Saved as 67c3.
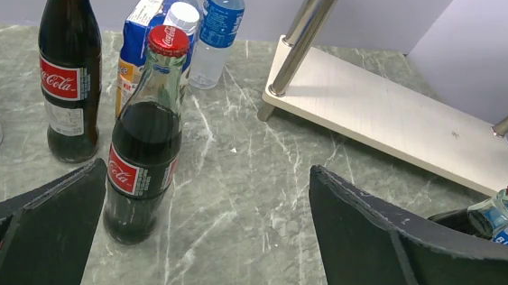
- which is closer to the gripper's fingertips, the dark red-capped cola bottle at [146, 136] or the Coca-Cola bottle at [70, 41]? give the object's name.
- The dark red-capped cola bottle.
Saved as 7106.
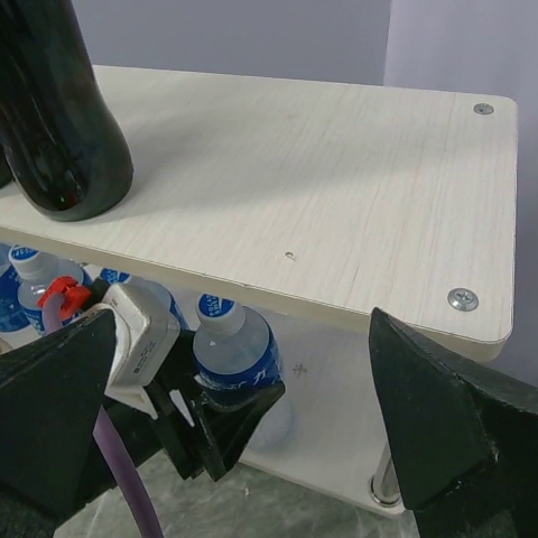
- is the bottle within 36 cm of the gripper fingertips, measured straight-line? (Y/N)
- Y.
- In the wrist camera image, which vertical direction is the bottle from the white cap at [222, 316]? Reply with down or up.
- Up.
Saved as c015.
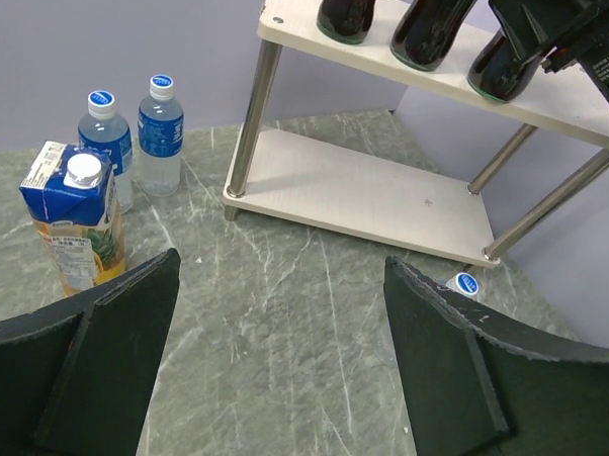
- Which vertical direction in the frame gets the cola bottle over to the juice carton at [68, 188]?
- Down.
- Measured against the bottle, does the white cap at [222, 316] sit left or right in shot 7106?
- Right.
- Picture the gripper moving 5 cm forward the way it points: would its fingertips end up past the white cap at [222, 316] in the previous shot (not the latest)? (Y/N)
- N.
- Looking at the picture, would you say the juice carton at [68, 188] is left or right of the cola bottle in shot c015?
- Left.
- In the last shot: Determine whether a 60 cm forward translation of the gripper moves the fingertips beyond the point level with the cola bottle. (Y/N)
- Y.
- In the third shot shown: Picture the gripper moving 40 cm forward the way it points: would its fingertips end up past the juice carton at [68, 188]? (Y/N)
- Y.
